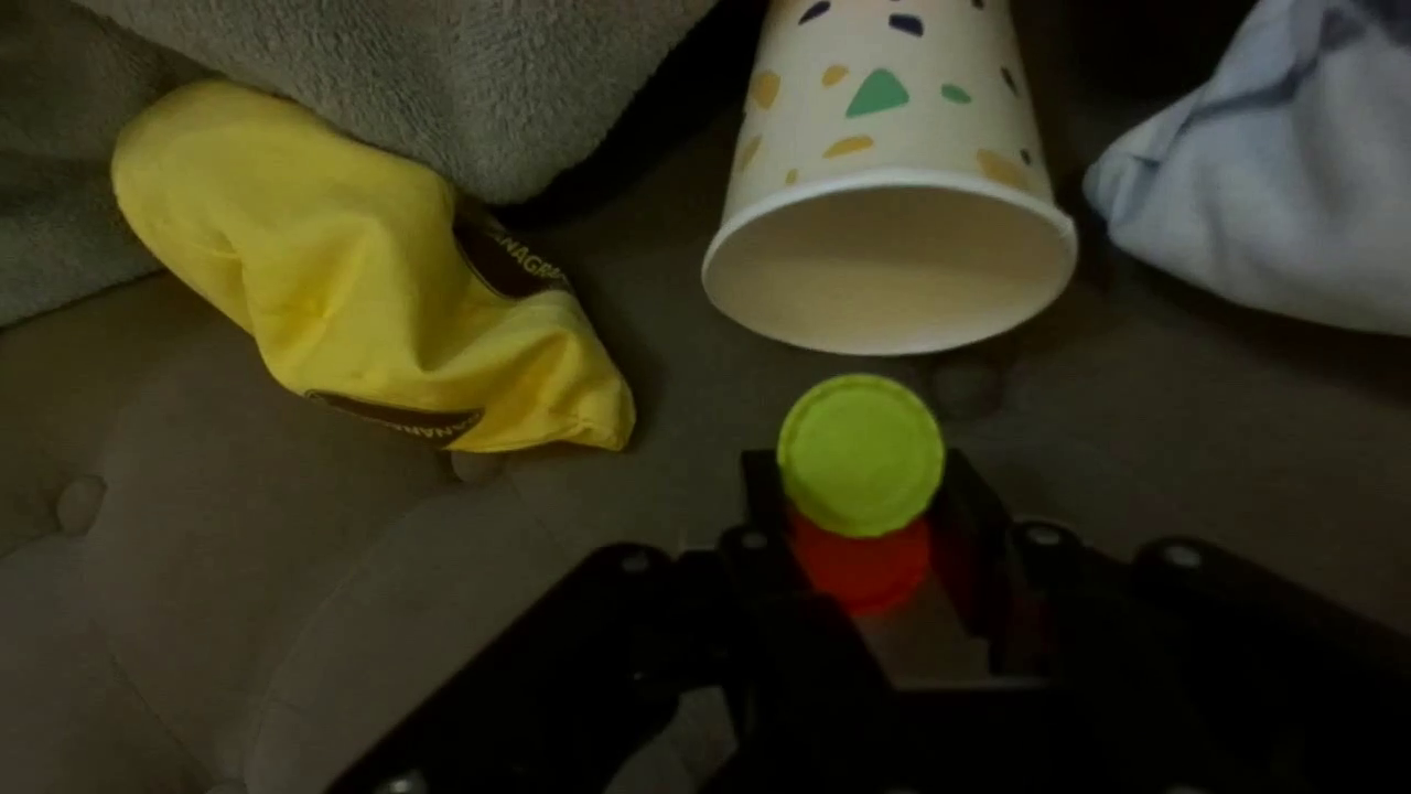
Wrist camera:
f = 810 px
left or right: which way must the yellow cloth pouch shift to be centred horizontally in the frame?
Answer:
right
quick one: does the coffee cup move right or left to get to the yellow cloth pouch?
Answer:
left
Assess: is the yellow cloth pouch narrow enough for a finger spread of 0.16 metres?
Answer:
yes
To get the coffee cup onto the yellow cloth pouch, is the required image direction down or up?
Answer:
down
